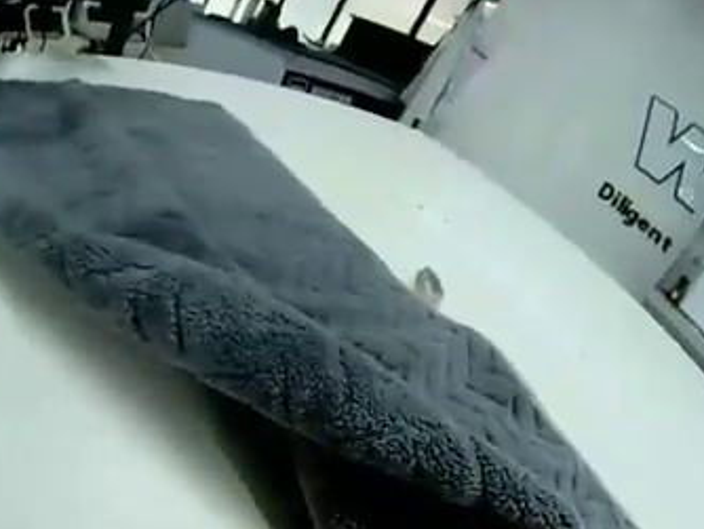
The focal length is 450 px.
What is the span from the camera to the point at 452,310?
0.298m

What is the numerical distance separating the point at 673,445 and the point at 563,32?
2685 mm

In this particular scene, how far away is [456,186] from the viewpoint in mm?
700

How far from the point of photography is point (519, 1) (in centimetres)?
233.0

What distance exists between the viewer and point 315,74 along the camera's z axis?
223.8 cm

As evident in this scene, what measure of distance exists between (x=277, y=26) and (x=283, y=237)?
257.6 cm

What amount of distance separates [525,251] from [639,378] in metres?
0.222

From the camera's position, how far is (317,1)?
4247mm

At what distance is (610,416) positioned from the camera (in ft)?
0.950

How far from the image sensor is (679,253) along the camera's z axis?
1507 millimetres

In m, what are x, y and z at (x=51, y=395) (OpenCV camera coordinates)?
(-0.099, 0.039, 0.118)

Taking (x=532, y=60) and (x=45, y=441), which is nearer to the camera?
(x=45, y=441)

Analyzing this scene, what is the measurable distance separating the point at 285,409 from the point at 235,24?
288.2cm

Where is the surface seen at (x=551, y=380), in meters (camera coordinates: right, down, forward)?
(0.142, 0.077, 0.286)

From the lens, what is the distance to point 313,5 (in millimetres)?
4286

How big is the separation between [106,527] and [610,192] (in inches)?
106.40

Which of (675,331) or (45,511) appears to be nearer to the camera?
(45,511)

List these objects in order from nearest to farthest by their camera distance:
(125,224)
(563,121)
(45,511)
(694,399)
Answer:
(45,511) < (125,224) < (694,399) < (563,121)

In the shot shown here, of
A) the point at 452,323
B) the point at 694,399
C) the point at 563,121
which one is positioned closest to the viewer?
the point at 452,323

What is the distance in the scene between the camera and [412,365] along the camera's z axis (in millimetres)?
209

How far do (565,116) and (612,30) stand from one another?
67.4 cm

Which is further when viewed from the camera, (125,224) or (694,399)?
(694,399)

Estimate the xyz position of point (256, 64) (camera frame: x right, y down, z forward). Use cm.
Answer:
(-50.0, -111.8, 224.2)
